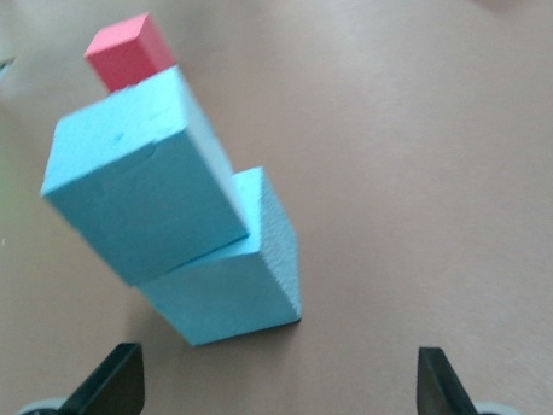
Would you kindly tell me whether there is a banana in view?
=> No, there isn't.
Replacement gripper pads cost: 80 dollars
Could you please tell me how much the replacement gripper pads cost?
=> 80 dollars
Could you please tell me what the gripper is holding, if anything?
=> Nothing.
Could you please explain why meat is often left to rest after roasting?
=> Resting lets the juices settle back through the meat, so less is lost when it's carved.
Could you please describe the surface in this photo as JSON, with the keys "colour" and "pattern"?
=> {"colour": "brownish grey", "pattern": "plain"}
Distance from the spot at pixel x=395, y=298 to the bottom block located at x=237, y=279?
=> 8.0 cm
What's the depth to the top block located at x=143, y=175?
=> 18.2 cm
